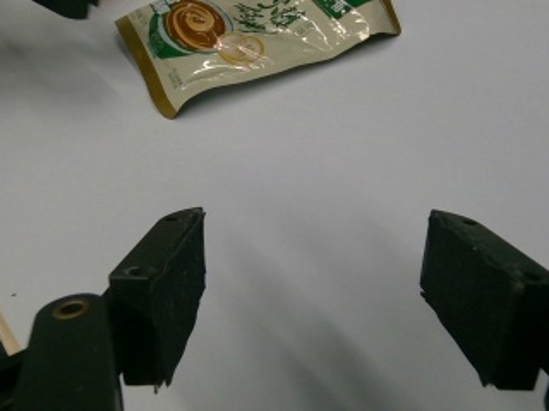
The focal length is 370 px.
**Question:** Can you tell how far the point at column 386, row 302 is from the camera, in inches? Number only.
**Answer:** 5.6

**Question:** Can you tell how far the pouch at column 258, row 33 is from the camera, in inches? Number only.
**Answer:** 9.5

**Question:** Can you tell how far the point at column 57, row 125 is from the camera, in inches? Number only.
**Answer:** 8.7

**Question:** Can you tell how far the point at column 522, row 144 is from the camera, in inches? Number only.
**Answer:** 7.3

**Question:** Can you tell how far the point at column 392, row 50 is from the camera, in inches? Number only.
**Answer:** 9.5

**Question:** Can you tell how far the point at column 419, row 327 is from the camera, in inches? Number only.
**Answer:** 5.4

